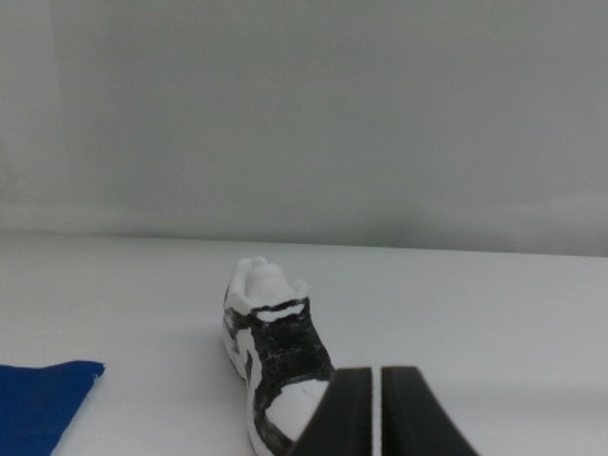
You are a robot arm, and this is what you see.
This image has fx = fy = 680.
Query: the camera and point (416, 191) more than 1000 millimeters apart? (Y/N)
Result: N.
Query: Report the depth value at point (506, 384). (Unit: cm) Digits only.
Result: 40.7
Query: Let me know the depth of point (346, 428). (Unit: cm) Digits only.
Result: 8.8
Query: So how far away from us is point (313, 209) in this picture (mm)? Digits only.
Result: 593
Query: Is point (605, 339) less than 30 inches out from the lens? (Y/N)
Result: Y.
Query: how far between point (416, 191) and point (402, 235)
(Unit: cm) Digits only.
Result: 4.3
